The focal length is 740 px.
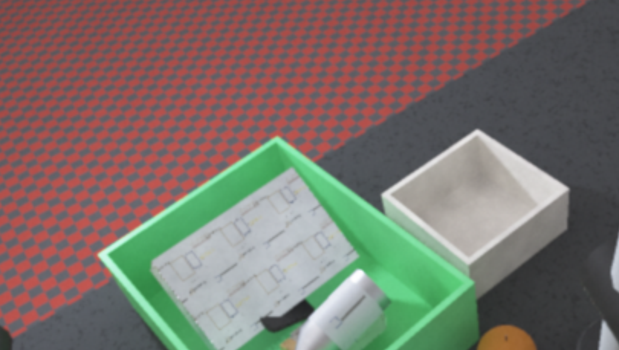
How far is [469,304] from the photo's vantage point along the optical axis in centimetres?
86.1

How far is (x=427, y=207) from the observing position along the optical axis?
1092 millimetres

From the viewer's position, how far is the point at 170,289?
2.973 feet

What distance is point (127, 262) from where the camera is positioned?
3.396 feet

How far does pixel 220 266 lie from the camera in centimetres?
91.5

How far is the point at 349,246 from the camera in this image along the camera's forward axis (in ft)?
3.137

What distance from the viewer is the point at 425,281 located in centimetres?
93.8
